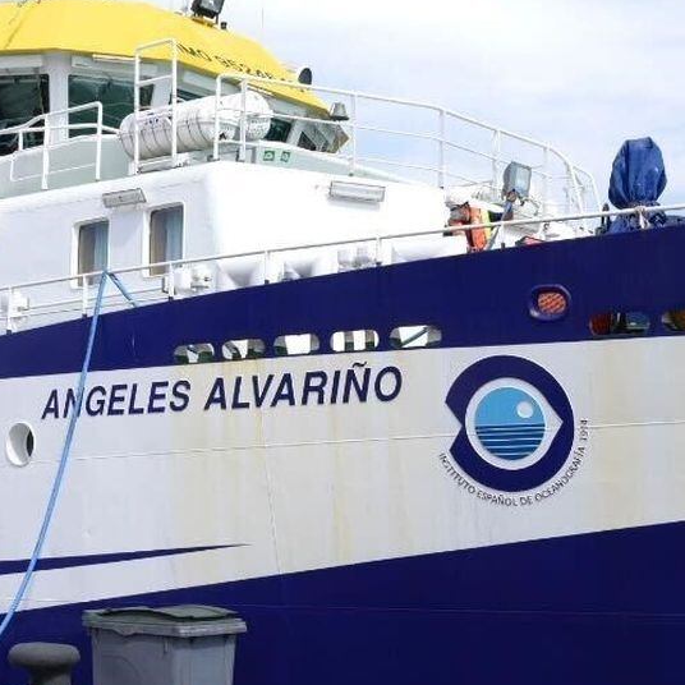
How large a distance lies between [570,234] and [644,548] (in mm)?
4734

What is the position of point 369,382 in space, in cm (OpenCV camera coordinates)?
(18, 26, 983)

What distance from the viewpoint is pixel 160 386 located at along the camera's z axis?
1088 cm

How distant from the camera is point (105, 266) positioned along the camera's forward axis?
1248cm

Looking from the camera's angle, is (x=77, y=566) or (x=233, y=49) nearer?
(x=77, y=566)

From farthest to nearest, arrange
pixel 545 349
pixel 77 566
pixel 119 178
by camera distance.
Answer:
pixel 119 178 > pixel 77 566 > pixel 545 349

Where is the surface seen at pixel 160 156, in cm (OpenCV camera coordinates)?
(-154, -158, 1283)

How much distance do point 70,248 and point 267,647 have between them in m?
4.15

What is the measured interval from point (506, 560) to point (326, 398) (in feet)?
5.40

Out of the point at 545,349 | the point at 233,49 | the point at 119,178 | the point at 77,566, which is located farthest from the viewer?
the point at 233,49

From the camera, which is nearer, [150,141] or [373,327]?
[373,327]

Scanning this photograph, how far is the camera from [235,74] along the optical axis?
1402 cm

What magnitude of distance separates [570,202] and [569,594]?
563 centimetres

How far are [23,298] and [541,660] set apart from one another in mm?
5621

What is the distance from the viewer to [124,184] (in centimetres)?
1234

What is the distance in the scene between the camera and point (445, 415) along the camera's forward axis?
9503 mm

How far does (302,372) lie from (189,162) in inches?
123

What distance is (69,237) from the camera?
1270 cm

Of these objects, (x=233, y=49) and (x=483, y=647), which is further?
(x=233, y=49)

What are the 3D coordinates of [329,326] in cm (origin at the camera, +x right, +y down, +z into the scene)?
(-9, -11, 1006)

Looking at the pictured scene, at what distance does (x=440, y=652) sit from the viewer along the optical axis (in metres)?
9.48

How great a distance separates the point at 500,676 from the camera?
929cm

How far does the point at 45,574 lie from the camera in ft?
38.1
